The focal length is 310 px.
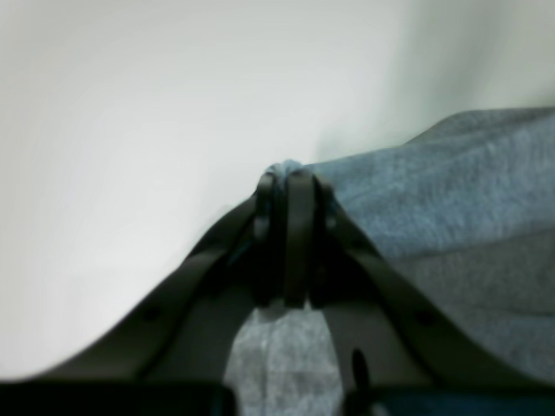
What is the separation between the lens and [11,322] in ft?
0.645

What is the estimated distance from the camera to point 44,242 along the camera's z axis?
0.644 ft

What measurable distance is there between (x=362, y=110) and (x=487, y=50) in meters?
0.098

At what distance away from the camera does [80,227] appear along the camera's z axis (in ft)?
0.645

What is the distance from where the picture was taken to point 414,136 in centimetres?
20.1

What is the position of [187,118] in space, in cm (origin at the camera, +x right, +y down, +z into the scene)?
(-5.5, -5.5, 19.7)

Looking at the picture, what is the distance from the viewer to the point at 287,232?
9.6 centimetres

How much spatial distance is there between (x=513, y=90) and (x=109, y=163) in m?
0.268

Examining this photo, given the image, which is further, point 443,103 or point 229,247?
point 443,103

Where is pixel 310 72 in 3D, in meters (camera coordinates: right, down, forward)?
(0.021, -0.086, 0.199)

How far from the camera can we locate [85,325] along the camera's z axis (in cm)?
19.7

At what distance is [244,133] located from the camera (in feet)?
0.649

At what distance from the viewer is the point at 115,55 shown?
0.644 ft

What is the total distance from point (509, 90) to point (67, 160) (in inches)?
11.37

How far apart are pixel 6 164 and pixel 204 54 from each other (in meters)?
0.136

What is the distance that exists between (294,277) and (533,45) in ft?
0.795

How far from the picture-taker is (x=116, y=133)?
19.6 cm

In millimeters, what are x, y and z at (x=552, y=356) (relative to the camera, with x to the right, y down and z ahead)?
(154, 83, 164)

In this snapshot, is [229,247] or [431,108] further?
[431,108]

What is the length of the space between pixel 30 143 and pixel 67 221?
0.051 meters
